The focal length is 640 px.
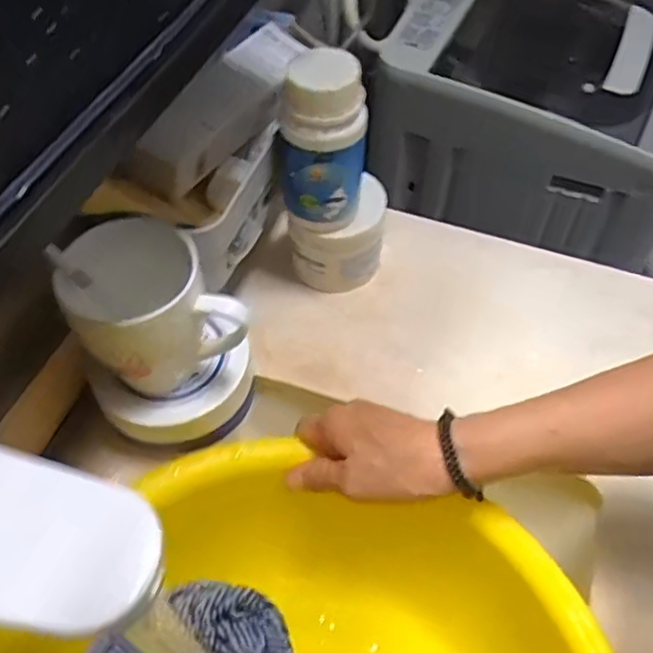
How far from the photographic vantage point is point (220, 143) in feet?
1.767

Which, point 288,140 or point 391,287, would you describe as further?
point 391,287

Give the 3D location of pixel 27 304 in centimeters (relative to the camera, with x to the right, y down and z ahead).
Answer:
(-19.9, -1.5, 42.7)

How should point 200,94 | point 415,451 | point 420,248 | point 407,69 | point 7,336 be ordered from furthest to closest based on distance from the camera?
point 407,69 → point 420,248 → point 200,94 → point 7,336 → point 415,451

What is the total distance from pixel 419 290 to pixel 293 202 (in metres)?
0.140

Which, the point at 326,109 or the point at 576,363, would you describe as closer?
the point at 326,109

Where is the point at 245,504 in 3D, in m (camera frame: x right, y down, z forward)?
(-0.055, 0.120, 0.430)

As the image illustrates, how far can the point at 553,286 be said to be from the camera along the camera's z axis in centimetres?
56.8

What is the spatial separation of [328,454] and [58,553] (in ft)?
0.735

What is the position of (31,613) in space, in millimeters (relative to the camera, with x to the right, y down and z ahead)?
(-85, 82, 184)

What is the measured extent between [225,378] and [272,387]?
0.083m

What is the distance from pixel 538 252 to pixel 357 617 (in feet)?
1.176

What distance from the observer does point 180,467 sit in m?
0.415

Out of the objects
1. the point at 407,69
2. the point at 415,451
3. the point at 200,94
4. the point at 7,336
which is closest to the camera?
the point at 415,451

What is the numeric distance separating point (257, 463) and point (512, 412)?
0.538ft

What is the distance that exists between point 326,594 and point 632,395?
250mm

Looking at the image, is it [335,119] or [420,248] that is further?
[420,248]

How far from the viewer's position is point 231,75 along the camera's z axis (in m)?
0.509

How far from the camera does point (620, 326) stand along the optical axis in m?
0.548

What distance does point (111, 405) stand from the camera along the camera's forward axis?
440mm

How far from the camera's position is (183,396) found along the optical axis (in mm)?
445

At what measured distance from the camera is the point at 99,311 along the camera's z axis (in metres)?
0.395

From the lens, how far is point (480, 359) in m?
0.536
